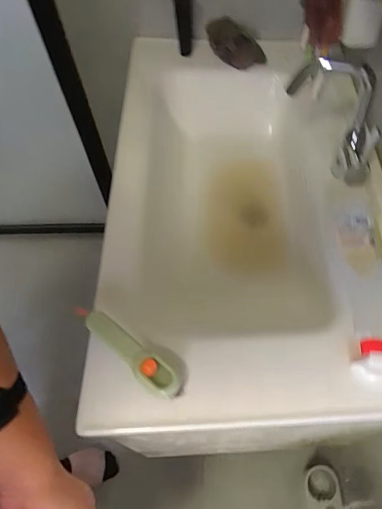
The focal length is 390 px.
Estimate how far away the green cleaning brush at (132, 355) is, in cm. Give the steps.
Edge pixels: (88, 310), (178, 395)
True size across the view ≈ 17.0 cm
Apparent size = sqrt((178 - 88)^2 + (395 - 310)^2) = 124 px
Depth = focal length * true size / apparent size = 390 * 17.0 / 124 = 53.5 cm
